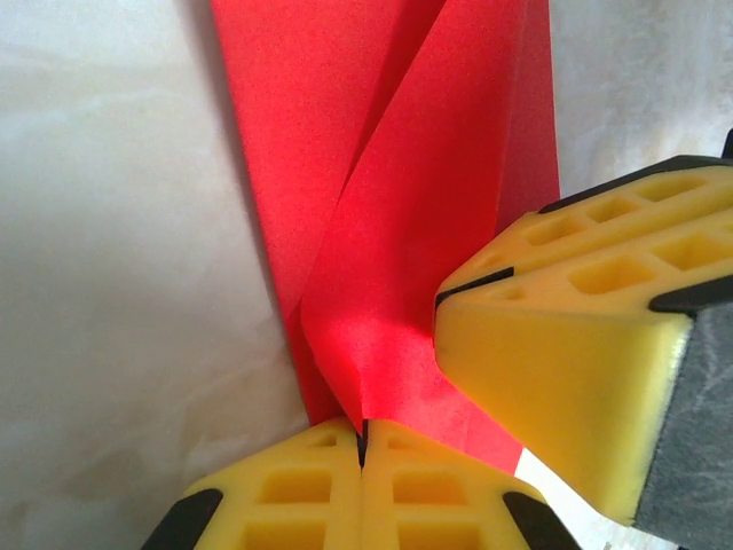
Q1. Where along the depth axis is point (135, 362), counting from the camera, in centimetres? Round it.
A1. approx. 7 centimetres

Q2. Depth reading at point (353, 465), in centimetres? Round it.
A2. approx. 7 centimetres

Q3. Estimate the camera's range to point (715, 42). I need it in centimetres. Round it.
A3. approx. 20 centimetres

